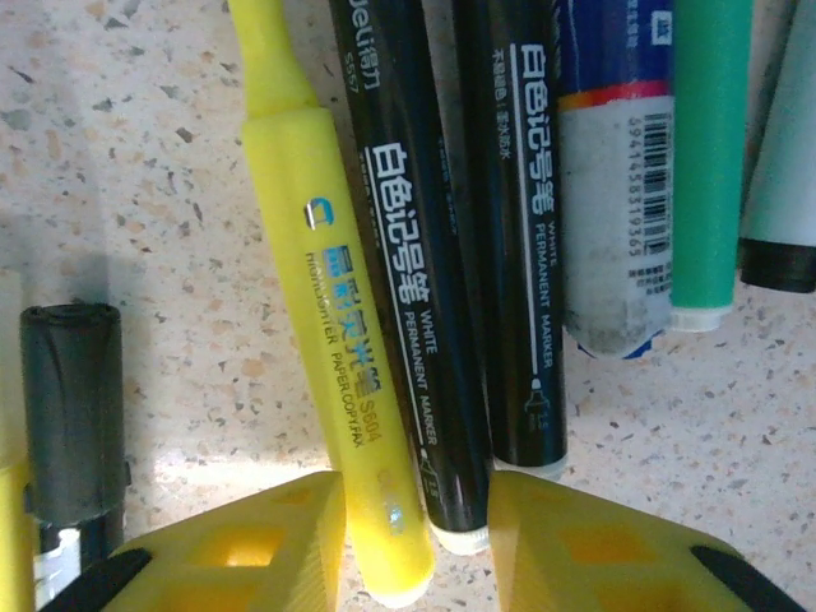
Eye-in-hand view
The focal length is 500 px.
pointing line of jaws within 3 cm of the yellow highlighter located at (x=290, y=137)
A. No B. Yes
A. No
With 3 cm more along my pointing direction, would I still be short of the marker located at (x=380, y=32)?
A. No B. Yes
A. No
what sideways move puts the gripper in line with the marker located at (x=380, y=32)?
Left by 0.6 cm
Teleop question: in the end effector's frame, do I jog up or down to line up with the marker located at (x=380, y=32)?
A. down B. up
B. up
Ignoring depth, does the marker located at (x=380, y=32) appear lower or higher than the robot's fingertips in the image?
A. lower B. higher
B. higher
